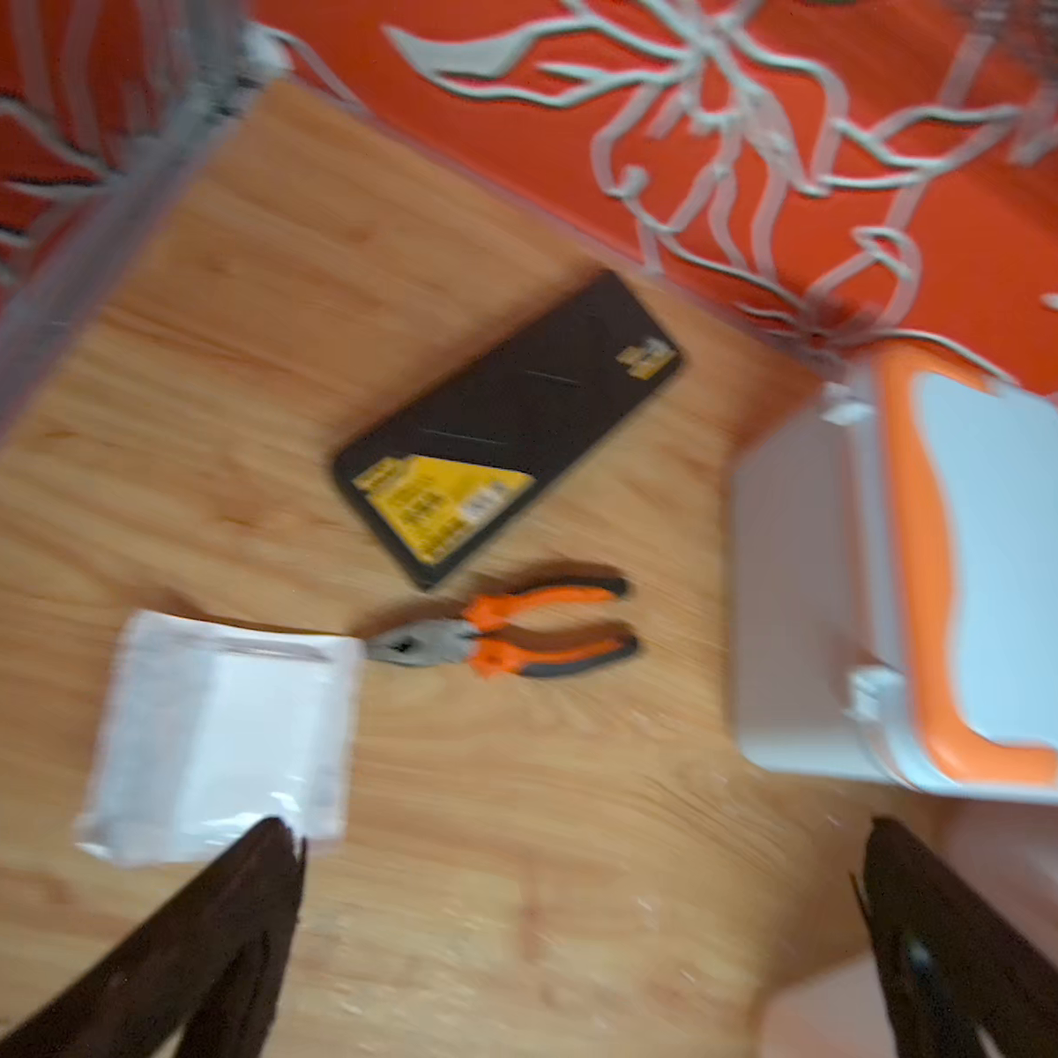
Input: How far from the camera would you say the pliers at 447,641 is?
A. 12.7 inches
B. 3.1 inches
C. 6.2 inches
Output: A.
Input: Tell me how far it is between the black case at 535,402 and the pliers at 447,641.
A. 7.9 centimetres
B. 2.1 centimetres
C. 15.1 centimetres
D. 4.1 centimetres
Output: C.
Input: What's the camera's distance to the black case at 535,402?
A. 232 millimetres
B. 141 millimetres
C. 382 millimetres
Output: C.
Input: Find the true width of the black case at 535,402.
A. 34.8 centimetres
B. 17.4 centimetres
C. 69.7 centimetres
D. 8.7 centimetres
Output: D.
